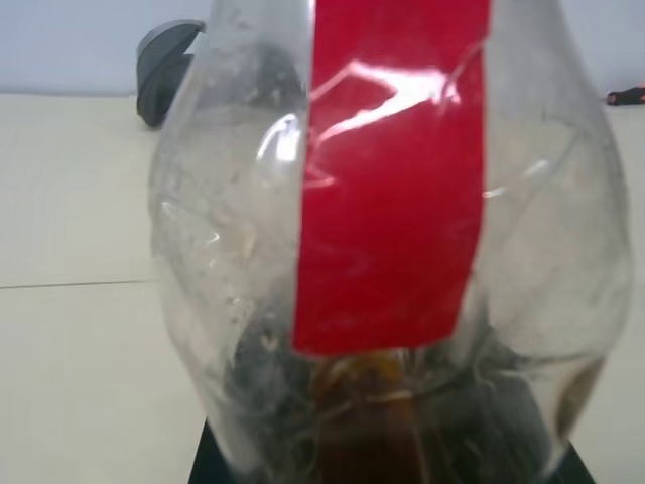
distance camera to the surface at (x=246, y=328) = 15.1 centimetres
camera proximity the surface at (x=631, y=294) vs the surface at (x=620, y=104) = The surface at (x=631, y=294)
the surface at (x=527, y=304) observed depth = 16.2 centimetres
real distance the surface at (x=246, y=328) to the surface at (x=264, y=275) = 2.2 centimetres
